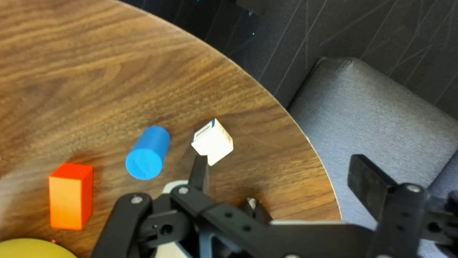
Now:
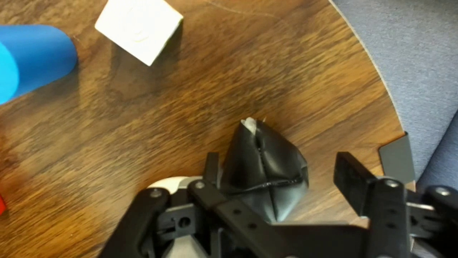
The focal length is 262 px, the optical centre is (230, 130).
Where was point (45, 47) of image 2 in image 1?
[165, 148]
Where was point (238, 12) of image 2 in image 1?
[262, 141]
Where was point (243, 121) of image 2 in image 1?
[248, 199]
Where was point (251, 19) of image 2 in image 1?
[267, 146]
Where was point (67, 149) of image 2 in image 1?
[142, 188]
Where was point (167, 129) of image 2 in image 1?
hidden
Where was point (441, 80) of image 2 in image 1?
[410, 169]
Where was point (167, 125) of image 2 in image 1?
hidden
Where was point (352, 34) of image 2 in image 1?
[321, 165]
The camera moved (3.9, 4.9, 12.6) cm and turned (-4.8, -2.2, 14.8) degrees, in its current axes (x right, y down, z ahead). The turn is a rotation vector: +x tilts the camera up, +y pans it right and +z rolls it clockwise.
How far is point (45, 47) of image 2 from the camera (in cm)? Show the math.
Match in image 1: (165, 148)
Lens distortion: small
With the camera's turn undone = (165, 148) rotated by (4.8, 2.2, -14.8) degrees = (180, 141)
Disparity in x = 180 - 45 = 135 px
Pixels from centre = 180 - 230 = -50 px
Depth = (focal length × move right - pixels from centre × move ahead) / disparity = (262 × 3.9 - (-50) × 12.6) / 135 = (1021.8 - (-630)) / 135 = 1651.8 / 135 = 12.2 cm
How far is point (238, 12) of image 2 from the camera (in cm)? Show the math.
Match in image 1: (262, 141)
Lens distortion: small
With the camera's turn undone = (262, 141) rotated by (4.8, 2.2, -14.8) degrees = (271, 109)
Disparity in y = 109 - 12 = 97 px
Pixels from centre = 109 - 130 = -21 px
Depth = (focal length × move down - pixels from centre × move ahead) / disparity = (262 × 4.9 - (-21) × 12.6) / 97 = (1283.8 - (-264.6)) / 97 = 1548.4 / 97 = 16.0 cm
